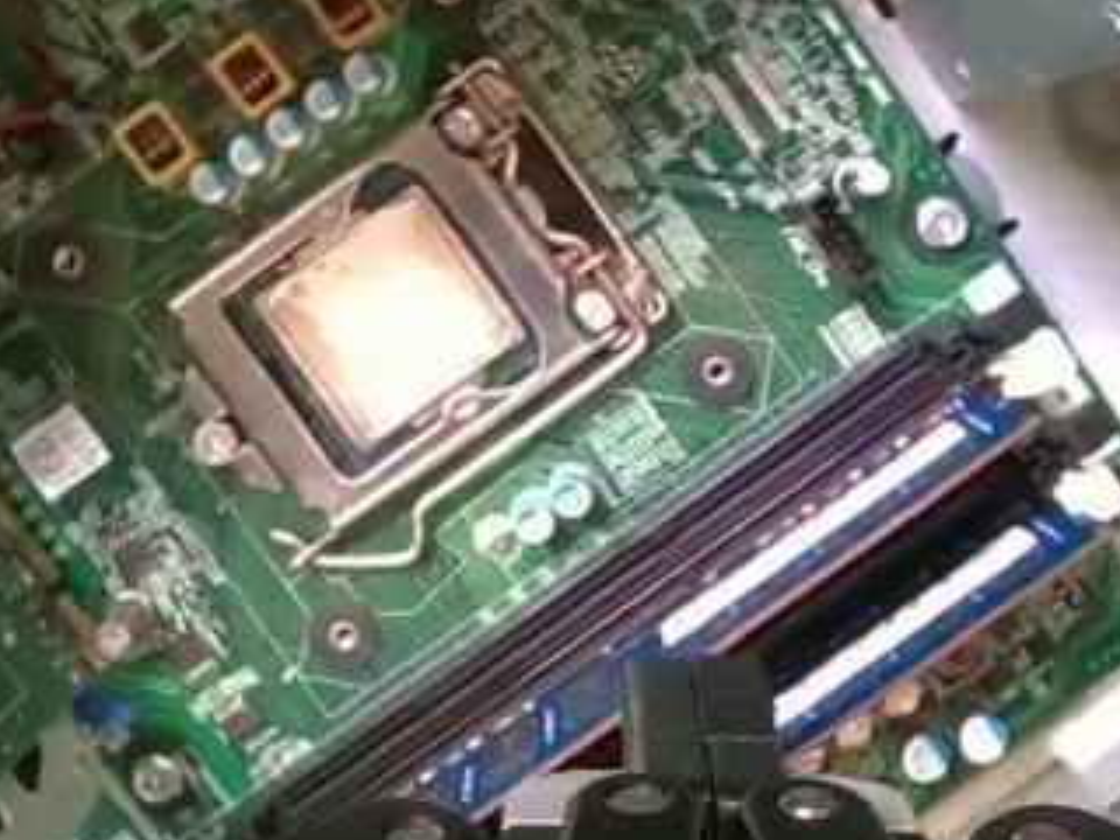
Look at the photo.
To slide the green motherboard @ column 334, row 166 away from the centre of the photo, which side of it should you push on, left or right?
right

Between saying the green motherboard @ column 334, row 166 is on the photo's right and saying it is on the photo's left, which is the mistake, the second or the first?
the first

